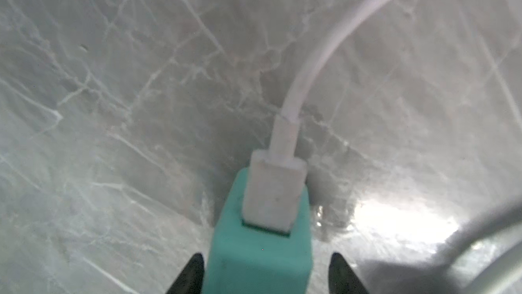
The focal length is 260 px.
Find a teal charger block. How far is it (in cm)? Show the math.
Location: (258, 270)
Endpoints: (208, 256), (308, 278)
Size in pixels = sqrt((308 - 208)**2 + (278 - 256)**2) = 102 px
Real size ~ 2.6 cm
Depth = focal length * real size / size in pixels = 260 * 2.6 / 102 = 6.6 cm
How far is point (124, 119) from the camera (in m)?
0.101
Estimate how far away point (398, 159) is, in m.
0.092
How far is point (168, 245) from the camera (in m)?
0.117
